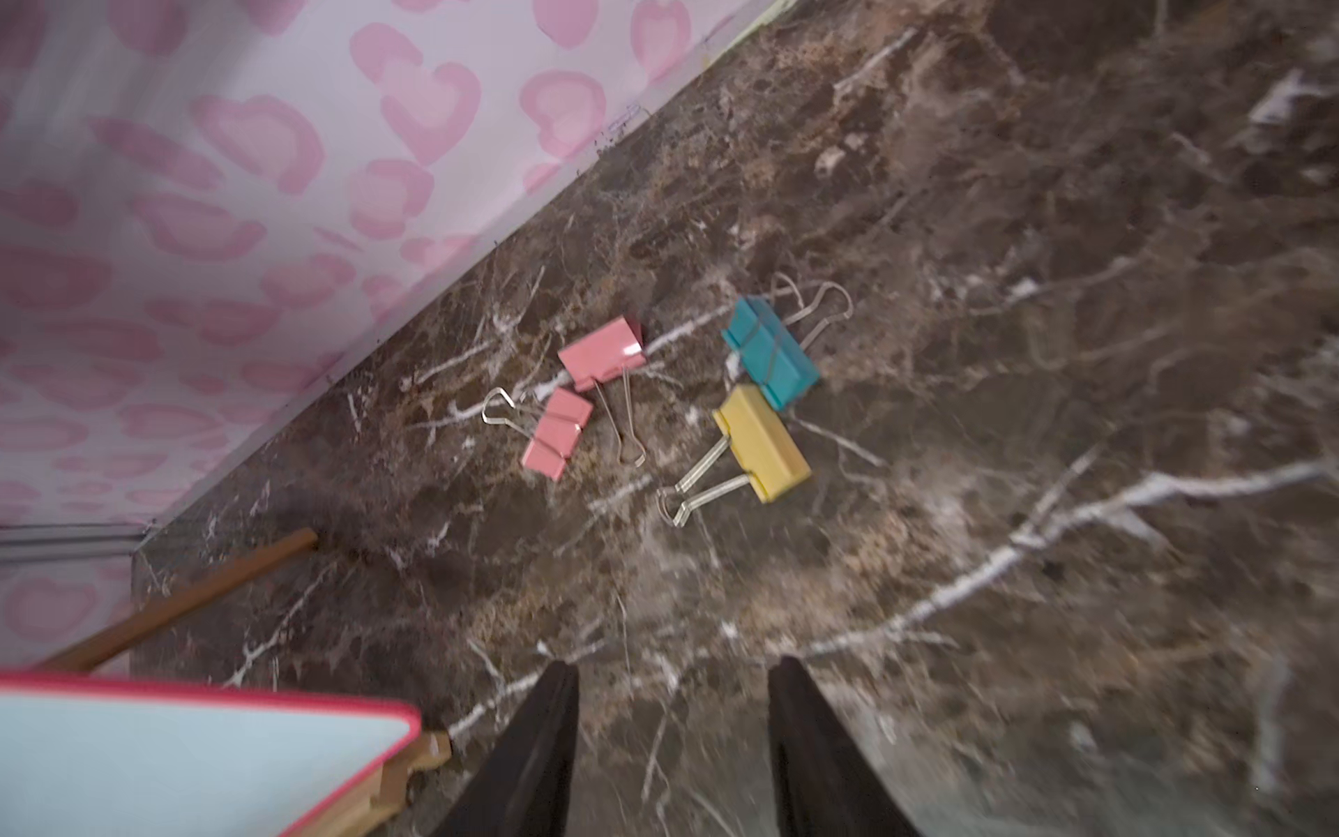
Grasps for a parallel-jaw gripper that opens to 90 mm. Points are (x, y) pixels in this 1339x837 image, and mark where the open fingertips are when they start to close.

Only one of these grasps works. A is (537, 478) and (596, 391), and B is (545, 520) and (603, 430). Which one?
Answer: A

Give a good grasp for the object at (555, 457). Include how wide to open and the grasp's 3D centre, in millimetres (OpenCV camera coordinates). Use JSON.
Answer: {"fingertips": [[538, 483], [587, 382]], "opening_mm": 69, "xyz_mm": [-64, 8, 299]}

